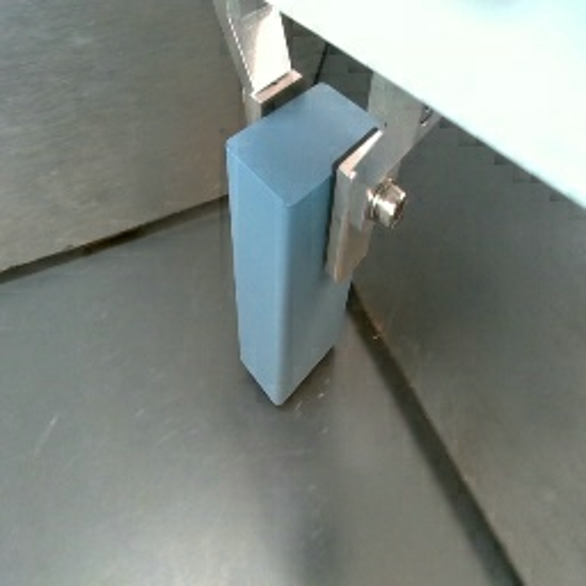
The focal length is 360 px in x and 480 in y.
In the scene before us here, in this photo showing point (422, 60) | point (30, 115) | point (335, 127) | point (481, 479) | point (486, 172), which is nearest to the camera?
point (422, 60)

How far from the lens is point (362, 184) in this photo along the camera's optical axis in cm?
11.4

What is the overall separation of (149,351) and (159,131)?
115mm

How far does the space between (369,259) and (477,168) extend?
66 millimetres

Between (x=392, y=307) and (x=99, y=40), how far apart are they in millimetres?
222

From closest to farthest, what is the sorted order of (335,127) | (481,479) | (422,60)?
(422,60)
(335,127)
(481,479)

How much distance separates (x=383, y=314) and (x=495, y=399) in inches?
2.49

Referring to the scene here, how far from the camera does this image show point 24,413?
18.6 centimetres

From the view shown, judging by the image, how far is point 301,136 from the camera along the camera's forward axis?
0.13 m

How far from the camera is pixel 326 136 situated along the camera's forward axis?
0.427 ft

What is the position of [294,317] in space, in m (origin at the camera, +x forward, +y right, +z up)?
(0.151, 0.003, -0.007)

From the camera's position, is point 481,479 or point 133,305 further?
point 133,305

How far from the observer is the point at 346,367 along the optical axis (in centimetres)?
20.3

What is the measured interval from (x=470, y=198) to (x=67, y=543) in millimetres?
226

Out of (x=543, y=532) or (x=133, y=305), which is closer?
(x=543, y=532)

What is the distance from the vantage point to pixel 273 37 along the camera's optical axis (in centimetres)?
13.1

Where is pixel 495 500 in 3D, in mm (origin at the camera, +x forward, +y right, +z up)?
(151, 89, -66)

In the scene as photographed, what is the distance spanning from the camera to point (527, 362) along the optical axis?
0.503 feet

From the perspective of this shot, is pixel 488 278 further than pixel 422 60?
Yes

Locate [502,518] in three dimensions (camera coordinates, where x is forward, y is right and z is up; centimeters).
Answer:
(14.9, 9.1, -7.0)

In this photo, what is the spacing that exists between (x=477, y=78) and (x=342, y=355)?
6.05 inches

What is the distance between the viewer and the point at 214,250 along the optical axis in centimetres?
24.6

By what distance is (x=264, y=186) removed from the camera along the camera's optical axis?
11.9cm
